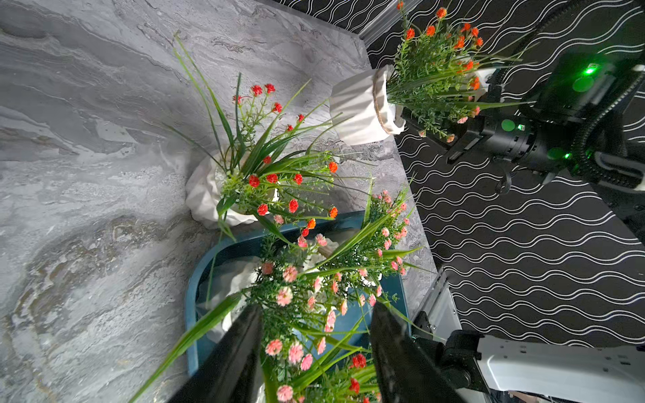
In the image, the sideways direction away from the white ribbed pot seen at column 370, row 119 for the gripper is left.
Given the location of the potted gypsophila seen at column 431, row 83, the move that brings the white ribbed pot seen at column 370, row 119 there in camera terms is 0.06 metres right, 0.03 metres up and 0.04 metres back.
